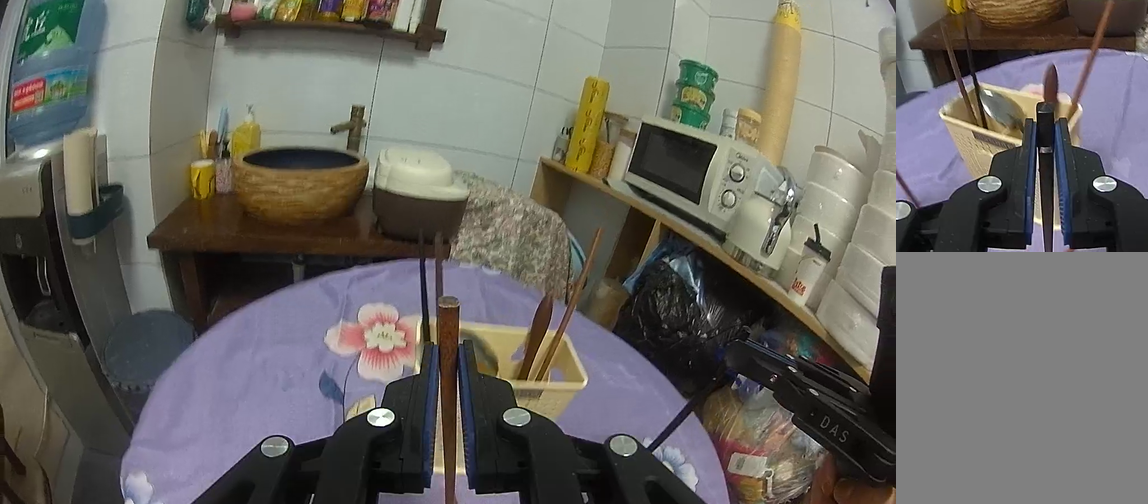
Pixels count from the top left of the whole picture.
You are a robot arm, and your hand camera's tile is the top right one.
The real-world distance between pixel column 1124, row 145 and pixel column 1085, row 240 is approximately 39.1 cm.
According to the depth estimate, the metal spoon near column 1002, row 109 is 32.6 cm from the camera.
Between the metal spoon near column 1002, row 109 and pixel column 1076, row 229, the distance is 26.2 cm.
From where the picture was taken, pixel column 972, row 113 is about 33.9 cm away.
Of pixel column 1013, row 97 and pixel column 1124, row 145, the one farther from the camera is pixel column 1124, row 145.
